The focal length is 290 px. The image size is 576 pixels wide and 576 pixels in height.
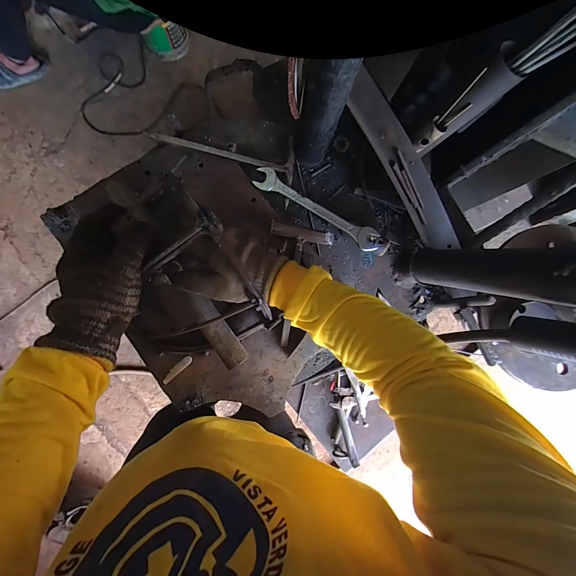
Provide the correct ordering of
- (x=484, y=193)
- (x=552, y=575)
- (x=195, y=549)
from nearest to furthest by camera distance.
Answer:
(x=552, y=575), (x=195, y=549), (x=484, y=193)

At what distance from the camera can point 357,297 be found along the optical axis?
1.082 feet

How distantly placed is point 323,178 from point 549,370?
1.462 ft

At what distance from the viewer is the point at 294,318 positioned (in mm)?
346

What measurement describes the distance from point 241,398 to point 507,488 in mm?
311

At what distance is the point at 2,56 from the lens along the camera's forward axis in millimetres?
1183

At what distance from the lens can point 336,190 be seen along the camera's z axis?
18.59 inches

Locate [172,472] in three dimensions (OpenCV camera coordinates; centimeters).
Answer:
(-11.1, 17.6, 27.5)

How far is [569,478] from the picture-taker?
0.17 metres

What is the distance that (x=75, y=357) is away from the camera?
25.5cm

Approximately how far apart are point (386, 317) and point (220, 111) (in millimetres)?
1300

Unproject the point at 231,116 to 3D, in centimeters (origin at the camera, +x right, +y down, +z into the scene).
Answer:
(-24.5, -74.7, 125.2)

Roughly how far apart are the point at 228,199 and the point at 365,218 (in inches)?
8.71

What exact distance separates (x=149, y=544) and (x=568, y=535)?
264mm

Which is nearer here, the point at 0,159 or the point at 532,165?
the point at 532,165

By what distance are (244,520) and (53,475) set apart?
0.524 feet

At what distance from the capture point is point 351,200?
47.1cm

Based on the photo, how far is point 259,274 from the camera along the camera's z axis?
34.7 centimetres

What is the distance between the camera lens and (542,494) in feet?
0.53

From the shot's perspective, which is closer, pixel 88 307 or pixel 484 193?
pixel 88 307

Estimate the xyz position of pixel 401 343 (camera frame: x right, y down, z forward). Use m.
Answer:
(0.114, 0.055, 0.288)

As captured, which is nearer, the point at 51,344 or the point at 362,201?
the point at 51,344

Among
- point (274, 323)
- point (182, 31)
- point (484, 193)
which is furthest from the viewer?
point (182, 31)
